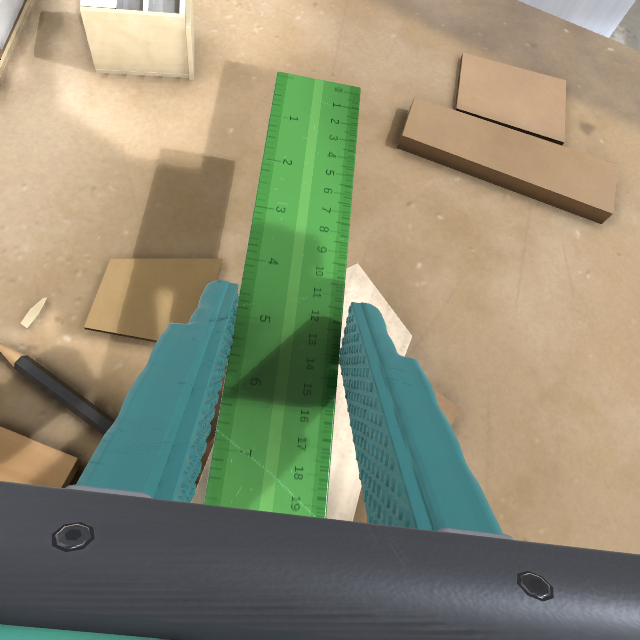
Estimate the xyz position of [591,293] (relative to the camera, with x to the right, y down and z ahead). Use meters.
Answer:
(0.161, -0.016, 0.333)

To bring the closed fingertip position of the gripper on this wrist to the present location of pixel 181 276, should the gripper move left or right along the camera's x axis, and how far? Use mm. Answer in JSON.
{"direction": "left", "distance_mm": 62}

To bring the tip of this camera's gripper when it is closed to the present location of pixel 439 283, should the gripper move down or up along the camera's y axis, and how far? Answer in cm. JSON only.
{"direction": "up", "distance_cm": 2.2}

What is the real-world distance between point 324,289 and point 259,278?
2.6 centimetres

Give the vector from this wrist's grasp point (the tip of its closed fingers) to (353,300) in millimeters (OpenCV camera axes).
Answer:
(27, -10, 65)

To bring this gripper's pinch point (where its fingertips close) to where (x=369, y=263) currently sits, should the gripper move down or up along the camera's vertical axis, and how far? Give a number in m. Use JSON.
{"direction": "up", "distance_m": 0.033}

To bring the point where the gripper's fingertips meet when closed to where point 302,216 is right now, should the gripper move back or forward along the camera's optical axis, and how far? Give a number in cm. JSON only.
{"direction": "forward", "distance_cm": 2.7}

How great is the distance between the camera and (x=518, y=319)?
0.318 metres

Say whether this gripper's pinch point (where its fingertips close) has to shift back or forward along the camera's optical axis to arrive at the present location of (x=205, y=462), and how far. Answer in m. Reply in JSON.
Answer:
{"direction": "forward", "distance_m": 0.040}

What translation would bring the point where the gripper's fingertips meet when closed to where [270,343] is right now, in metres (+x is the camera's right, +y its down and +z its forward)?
(-0.008, 0.008, 0.002)

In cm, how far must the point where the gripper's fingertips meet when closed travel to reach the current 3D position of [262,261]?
3.1

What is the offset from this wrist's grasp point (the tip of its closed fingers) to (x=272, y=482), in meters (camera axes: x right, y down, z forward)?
(-0.005, 0.054, -0.019)

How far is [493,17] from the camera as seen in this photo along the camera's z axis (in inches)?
16.78

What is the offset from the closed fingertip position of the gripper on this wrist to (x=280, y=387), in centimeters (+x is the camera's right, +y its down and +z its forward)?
(-0.3, 2.4, -0.4)

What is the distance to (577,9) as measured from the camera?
133.2 cm

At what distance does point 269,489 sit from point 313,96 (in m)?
0.179

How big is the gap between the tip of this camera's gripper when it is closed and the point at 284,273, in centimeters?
2.5

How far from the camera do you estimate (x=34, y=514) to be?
0.227 feet

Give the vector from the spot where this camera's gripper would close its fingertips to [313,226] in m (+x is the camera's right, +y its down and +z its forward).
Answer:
(0.008, -0.040, 0.026)
